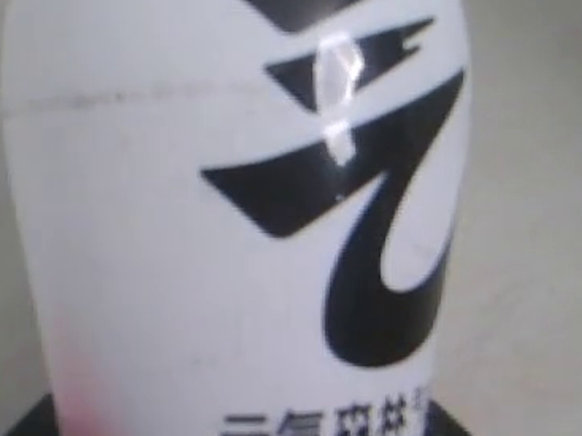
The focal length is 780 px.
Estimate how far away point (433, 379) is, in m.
0.148
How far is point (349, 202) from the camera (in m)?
0.083
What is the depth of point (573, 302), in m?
0.146
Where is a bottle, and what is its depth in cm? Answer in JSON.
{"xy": [235, 73], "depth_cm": 8.0}
